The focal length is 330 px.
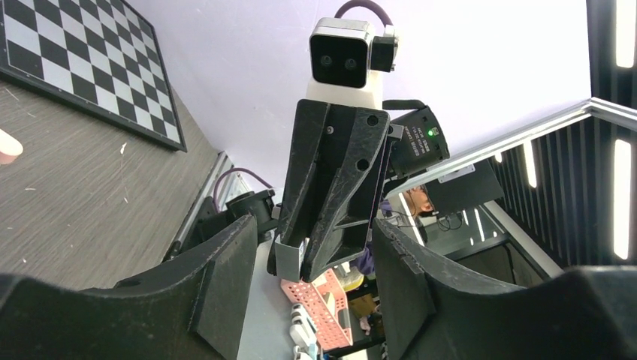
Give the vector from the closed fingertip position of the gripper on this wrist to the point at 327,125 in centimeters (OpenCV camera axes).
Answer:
(0.9, -5.8, 8.3)

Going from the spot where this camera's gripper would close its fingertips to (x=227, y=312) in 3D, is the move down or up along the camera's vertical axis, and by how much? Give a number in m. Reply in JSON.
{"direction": "down", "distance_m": 0.022}

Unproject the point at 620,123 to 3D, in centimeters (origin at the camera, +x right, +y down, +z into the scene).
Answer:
(68.7, -13.4, 73.1)

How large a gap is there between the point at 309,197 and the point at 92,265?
303mm

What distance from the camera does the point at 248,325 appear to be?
2.022ft

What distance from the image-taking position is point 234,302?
0.355 ft

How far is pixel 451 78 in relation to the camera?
76.7 cm

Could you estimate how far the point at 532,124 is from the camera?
0.835 metres

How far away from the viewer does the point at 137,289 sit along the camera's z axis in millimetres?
61

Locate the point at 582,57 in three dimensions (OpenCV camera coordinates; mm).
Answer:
(617, -292, 749)

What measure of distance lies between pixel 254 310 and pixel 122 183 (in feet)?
1.198

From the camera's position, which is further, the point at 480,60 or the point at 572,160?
the point at 572,160

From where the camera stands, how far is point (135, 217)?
455mm

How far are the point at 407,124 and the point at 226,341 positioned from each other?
24.8 cm

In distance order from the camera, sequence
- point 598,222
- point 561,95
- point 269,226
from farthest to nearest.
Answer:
point 598,222 > point 561,95 > point 269,226

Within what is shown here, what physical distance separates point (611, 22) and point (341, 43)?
2821 millimetres

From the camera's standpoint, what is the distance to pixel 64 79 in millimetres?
403

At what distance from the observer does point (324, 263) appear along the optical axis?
0.185 meters

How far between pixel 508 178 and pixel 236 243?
5.189 m

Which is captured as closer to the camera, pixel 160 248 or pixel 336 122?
pixel 336 122

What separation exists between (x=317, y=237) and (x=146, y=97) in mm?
522

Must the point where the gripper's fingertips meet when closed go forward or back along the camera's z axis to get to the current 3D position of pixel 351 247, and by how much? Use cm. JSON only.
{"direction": "forward", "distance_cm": 7.8}

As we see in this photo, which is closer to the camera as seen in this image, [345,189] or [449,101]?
[345,189]

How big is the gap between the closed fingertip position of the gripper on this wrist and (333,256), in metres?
0.063

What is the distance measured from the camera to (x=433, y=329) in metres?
0.068

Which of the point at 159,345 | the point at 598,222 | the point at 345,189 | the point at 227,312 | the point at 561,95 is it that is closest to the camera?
the point at 159,345

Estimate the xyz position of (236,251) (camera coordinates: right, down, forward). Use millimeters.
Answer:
(-27, 23, 109)
